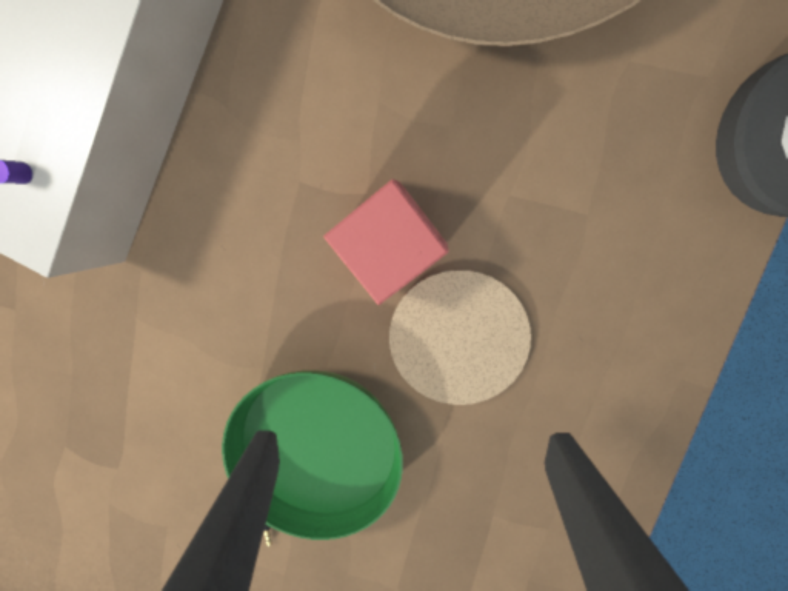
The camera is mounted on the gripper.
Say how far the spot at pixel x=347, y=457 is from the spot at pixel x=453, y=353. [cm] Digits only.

10.5

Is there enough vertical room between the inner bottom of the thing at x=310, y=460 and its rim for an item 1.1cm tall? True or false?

True

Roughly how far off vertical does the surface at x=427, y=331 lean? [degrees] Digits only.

90

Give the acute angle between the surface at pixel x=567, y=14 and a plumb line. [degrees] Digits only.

56

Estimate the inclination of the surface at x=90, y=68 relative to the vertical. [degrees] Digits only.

90

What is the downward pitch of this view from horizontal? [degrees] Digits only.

77

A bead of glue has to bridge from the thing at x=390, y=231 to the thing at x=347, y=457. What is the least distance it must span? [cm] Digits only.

6.0

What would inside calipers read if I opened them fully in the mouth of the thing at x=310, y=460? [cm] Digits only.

11.7

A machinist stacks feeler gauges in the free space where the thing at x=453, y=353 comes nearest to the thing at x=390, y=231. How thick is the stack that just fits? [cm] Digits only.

0.9

